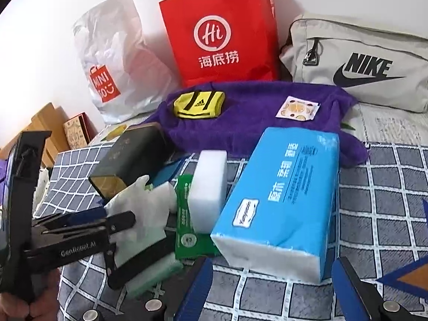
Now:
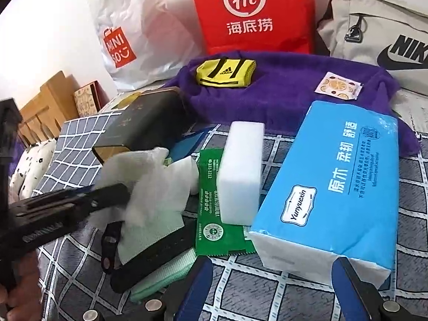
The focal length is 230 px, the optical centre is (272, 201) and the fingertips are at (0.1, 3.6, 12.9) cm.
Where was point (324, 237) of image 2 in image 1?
[263, 235]
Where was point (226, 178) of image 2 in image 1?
[194, 197]
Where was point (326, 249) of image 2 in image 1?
[265, 244]
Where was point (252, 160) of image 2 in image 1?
[215, 182]
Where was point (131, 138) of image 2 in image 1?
[121, 169]
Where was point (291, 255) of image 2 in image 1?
[246, 252]
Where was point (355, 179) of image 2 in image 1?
[290, 190]
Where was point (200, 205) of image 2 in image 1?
[178, 220]
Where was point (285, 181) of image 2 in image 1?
[237, 196]
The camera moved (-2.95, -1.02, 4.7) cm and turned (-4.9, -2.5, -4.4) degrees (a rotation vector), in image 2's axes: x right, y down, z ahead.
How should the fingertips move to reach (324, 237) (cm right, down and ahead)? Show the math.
Match in image 1: (263, 235)
Lens distortion: small
Without the rotation = (263, 235) rotated by (4.9, 2.5, 4.4) degrees = (271, 215)
Shift in x = 271 - 324 = -53 px
Pixels from centre = 271 - 272 = -1 px
Depth = (focal length * move right - pixels from centre * move ahead) / shift = (230 * (-2.95) - (-1) * 4.7) / (-53) = (-678.5 - (-4.7)) / (-53) = -673.8 / (-53) = 12.7 cm
Right of the camera = (x - centre x) * depth / focal length = (324 - 272) * 12.7 / 230 = 2.9 cm
Down from the camera = (y - centre y) * depth / focal length = (237 - 201) * 12.7 / 230 = 2.0 cm
Offset = (right, down, depth) - fingertips = (2.9, 2.0, 12.7) - (0.1, 3.6, 12.9) = (2.8, -1.6, -0.2) cm
Between the fingers? maybe
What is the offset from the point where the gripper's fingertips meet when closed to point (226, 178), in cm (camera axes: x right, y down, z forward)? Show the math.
Match in image 1: (194, 197)
Lens distortion: too large to triangulate
Depth: about 15.7 cm
Right of the camera = (x - centre x) * depth / focal length = (226 - 272) * 15.7 / 230 = -3.1 cm
Down from the camera = (y - centre y) * depth / focal length = (178 - 201) * 15.7 / 230 = -1.6 cm
Offset = (right, down, depth) - fingertips = (-3.1, -1.6, 15.7) - (0.1, 3.6, 12.9) = (-3.2, -5.2, 2.8) cm
Between the fingers? no
